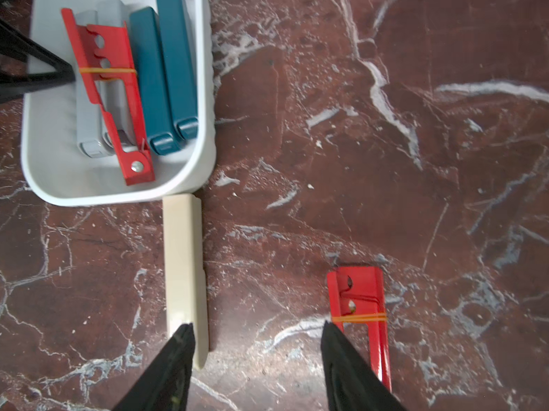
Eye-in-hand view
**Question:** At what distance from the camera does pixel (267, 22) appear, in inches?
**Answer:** Maybe 10.0 in.

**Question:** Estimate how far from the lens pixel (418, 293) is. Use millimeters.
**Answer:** I'd say 214 mm.

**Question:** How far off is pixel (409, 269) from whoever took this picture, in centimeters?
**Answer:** Pixel (409, 269) sits about 21.7 cm away.

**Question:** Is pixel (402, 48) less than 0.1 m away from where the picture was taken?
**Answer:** nope

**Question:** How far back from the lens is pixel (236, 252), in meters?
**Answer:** Somewhere near 0.228 m.

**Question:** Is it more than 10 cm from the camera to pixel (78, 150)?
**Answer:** yep

